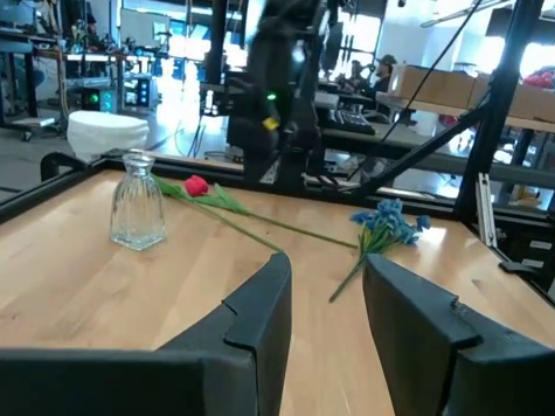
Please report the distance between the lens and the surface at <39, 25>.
147.8in.
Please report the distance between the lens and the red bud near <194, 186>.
27.2in.
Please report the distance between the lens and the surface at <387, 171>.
30.4in.
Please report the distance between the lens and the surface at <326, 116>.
53.0in.
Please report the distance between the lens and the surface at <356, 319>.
16.3in.
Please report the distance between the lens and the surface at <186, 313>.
15.1in.
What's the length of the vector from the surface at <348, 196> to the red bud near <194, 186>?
12.4in.
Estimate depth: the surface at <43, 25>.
148.1in.
